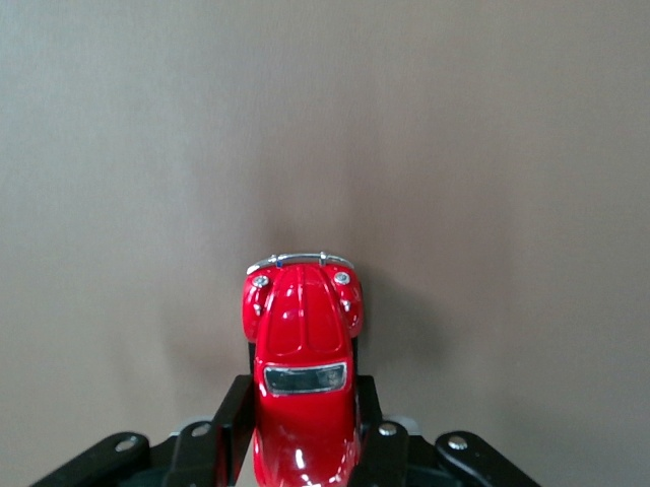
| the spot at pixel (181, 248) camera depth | 15.4cm |
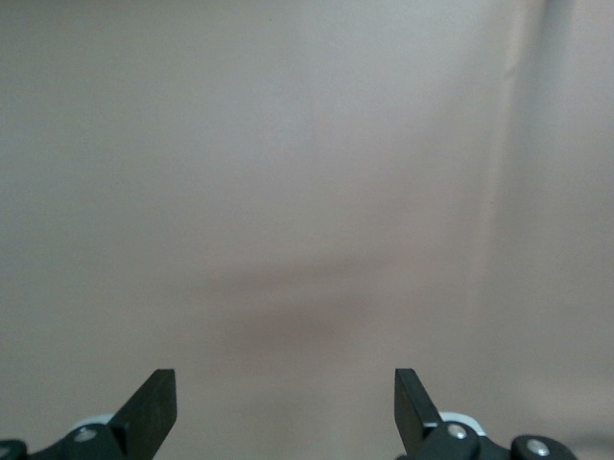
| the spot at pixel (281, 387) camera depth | 62.8cm |
